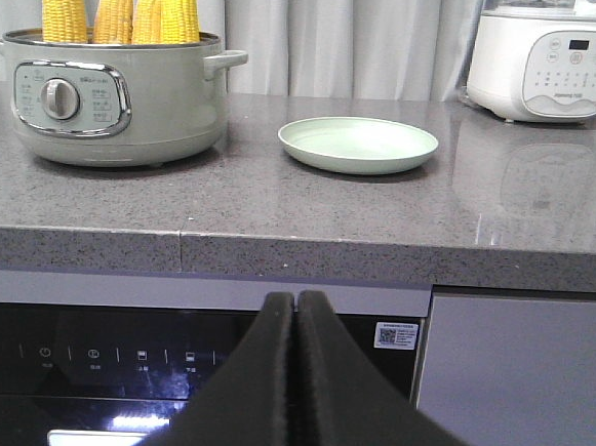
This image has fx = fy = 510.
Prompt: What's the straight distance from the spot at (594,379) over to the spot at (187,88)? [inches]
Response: approx. 19.8 inches

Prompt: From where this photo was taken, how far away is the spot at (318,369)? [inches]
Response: approx. 3.3 inches

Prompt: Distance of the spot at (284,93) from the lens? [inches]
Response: approx. 40.3 inches

